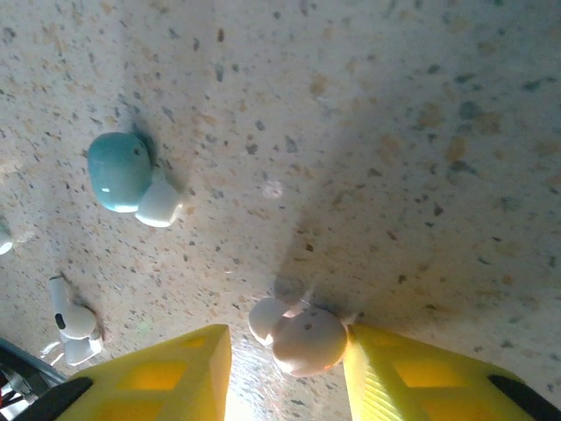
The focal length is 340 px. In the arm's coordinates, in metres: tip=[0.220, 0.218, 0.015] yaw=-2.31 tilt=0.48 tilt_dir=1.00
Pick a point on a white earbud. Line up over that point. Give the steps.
White earbud: pixel (74, 320)
Spot straight below the gripper: (286, 341)
Offset right in the picture ≈ -0.113 m
Offset up in the picture ≈ -0.049 m, ignoring height (the point only appears above the landing spot because of the viewpoint)
Picture right, in the arm's axes = (cos(yaw), sin(yaw)) = (cos(-2.31), sin(-2.31)) = (-0.674, -0.739)
Picture up, in the arm's axes = (-sin(yaw), cos(yaw)) = (0.739, -0.674)
Move = offset right × picture right + offset up × picture up = -0.113 × (-0.674, -0.739) + (-0.049) × (0.739, -0.674) = (0.040, 0.117) m
New position = tip + move = (0.220, 0.218) + (0.040, 0.117) = (0.260, 0.335) m
Distance to move = √(0.040² + 0.117²) = 0.124 m
Lined up before moving (within 0.02 m)? 0.124 ≥ 0.02, so no
